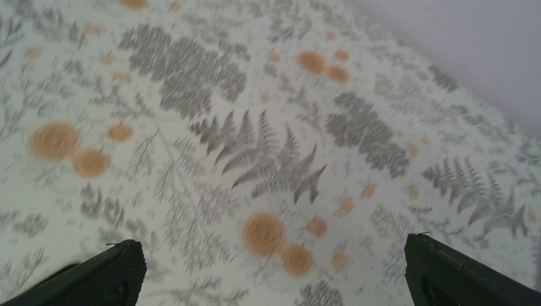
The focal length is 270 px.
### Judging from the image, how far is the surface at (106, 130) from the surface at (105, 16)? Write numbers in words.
fifteen centimetres

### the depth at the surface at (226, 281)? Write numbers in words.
twenty-four centimetres

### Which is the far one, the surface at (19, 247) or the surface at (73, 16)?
the surface at (73, 16)

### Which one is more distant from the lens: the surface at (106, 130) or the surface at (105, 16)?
the surface at (105, 16)

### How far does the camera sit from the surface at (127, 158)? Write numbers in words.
twenty-six centimetres

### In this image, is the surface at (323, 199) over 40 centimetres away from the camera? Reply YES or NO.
NO

